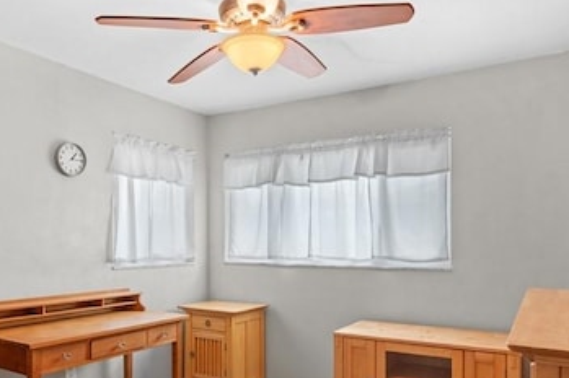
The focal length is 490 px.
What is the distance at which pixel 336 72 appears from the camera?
11.9 feet

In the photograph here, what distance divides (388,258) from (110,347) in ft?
7.06

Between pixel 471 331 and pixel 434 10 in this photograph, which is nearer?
pixel 434 10

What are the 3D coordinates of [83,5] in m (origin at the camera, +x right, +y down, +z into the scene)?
(-1.04, -0.93, 2.55)

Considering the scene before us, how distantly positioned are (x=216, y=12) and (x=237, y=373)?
269 cm

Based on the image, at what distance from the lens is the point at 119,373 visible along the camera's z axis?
11.6 feet

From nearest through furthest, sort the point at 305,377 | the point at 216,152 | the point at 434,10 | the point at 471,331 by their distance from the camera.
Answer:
the point at 434,10, the point at 471,331, the point at 305,377, the point at 216,152

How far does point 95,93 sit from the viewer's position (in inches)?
141

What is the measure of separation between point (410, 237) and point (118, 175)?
2.27m

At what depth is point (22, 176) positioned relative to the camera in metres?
3.03

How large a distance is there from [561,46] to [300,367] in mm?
2933

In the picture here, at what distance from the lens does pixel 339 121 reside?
13.5 feet

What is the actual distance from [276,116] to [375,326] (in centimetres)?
200

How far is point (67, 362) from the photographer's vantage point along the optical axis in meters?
2.46

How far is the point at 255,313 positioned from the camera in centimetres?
410

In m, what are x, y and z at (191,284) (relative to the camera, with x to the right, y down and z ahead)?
(-0.87, 0.89, 4.39)

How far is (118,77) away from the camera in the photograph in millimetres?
3614

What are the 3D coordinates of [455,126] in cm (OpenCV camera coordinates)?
(120, -43, 366)

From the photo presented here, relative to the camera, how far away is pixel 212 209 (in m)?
4.67

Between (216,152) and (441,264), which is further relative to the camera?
(216,152)

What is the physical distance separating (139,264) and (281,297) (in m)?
1.25

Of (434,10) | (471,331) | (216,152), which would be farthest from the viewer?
(216,152)
